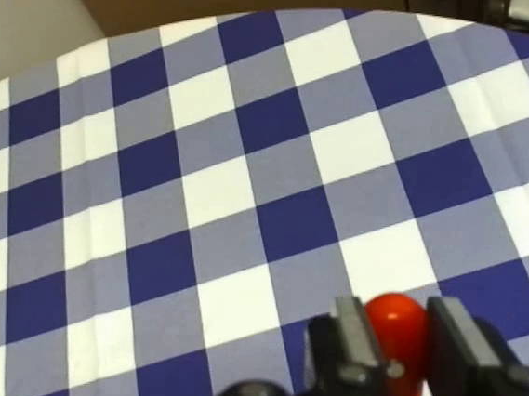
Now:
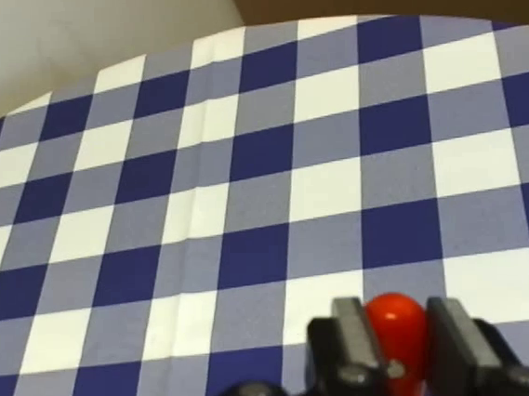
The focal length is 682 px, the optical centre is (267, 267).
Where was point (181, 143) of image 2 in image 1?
[65, 165]
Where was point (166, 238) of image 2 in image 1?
[69, 262]
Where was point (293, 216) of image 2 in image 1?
[191, 222]
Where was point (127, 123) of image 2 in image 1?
[4, 151]
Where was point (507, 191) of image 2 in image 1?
[384, 170]
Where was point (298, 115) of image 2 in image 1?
[178, 122]
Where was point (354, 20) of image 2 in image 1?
[214, 22]
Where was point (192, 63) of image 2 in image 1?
[60, 82]
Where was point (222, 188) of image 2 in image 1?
[116, 204]
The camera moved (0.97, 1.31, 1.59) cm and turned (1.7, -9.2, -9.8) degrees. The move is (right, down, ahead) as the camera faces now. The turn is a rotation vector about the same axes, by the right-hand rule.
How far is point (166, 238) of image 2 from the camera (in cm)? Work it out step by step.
Same point in image 1: (69, 262)
Lens distortion: small
With the camera's turn undone = (69, 262) rotated by (-1.7, 9.2, 9.8) degrees = (185, 259)
Shift in y = 259 - 238 = 21 px
Pixels from centre = 259 - 267 = -8 px
Depth = (focal length * move down - pixels from centre * move ahead) / shift = (682 * 1.31 - (-8) * 1.59) / 21 = (893.42 - (-12.72)) / 21 = 906.14 / 21 = 43.1 cm
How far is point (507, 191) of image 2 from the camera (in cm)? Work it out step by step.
Same point in image 1: (384, 170)
Lens distortion: small
With the camera's turn undone = (384, 170) rotated by (-1.7, 9.2, 9.8) degrees = (514, 218)
Shift in y = 218 - 191 = 27 px
Pixels from centre = 218 - 267 = -49 px
Depth = (focal length * move down - pixels from centre * move ahead) / shift = (682 * 1.31 - (-49) * 1.59) / 27 = (893.42 - (-77.91)) / 27 = 971.33 / 27 = 36.0 cm
